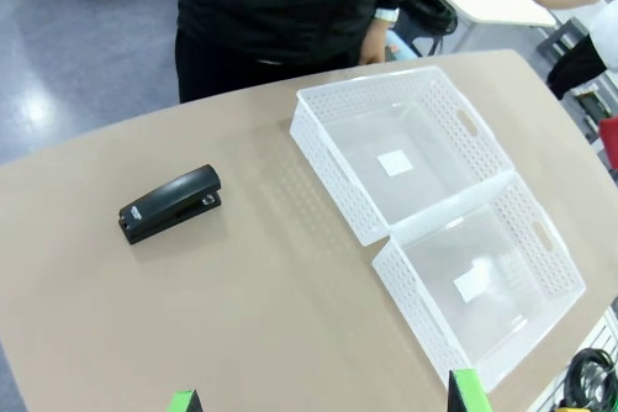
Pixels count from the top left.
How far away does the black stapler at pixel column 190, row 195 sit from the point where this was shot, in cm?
46.8cm
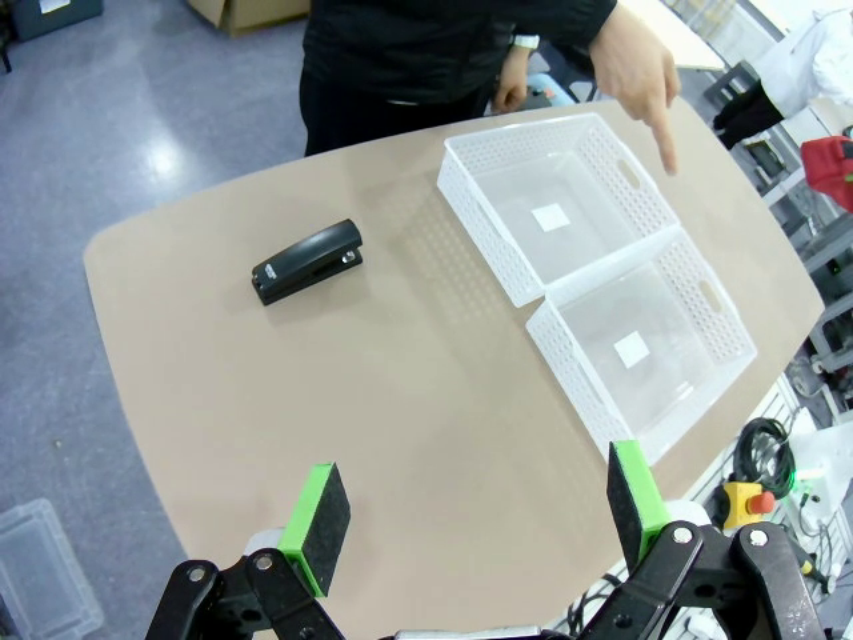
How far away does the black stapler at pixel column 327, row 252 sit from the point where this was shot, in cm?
46.7cm
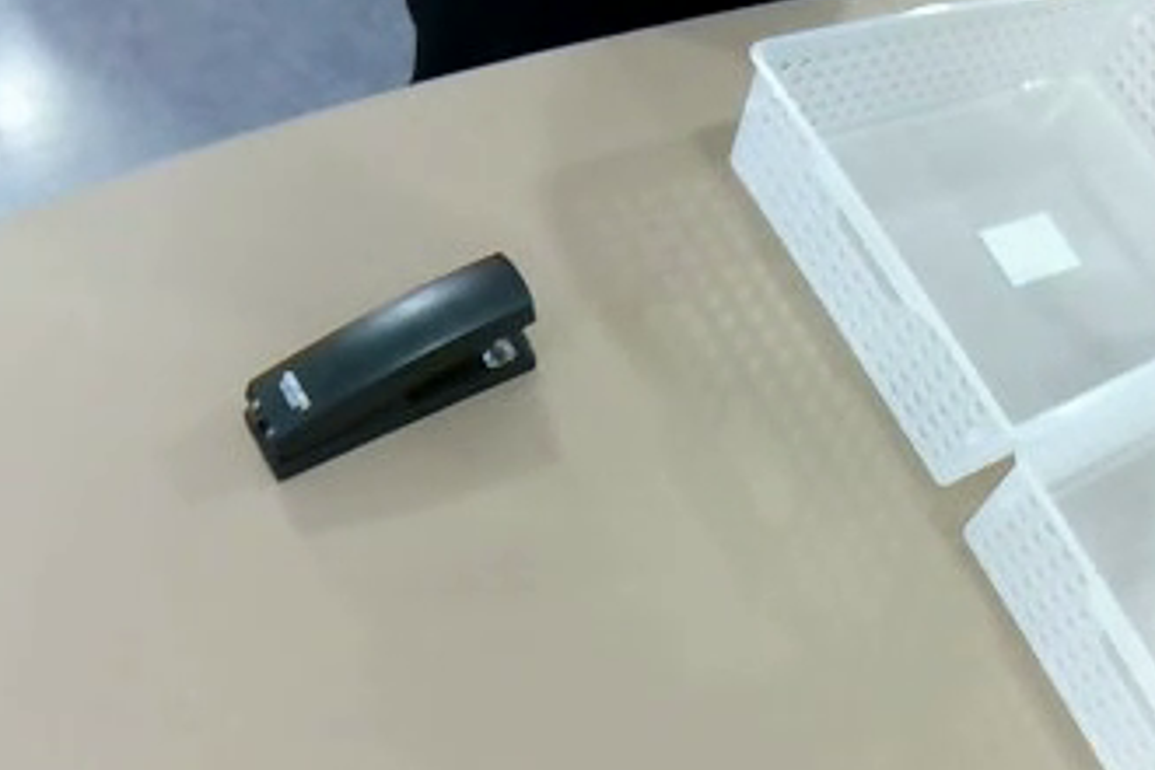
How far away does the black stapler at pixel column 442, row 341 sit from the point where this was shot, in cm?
46.7cm
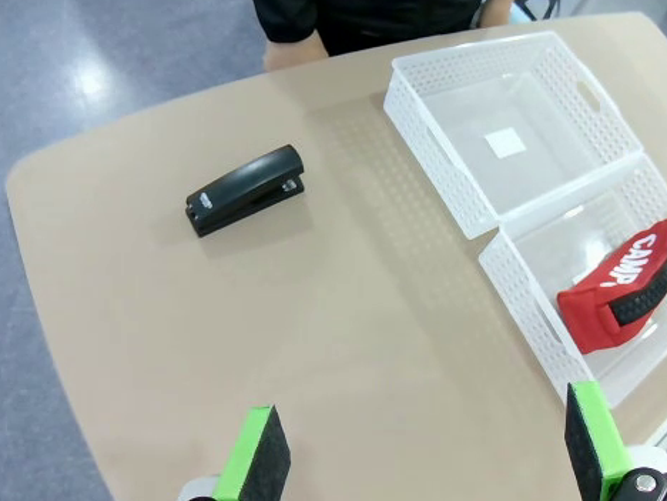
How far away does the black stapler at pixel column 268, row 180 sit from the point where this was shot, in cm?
46.8cm
